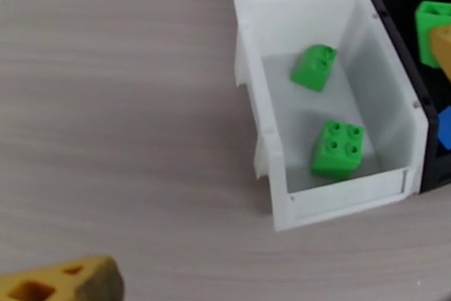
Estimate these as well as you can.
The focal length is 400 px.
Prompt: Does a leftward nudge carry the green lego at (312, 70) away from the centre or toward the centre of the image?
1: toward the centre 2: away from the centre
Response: 1: toward the centre

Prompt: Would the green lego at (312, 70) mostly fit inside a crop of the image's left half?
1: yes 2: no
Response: 2: no

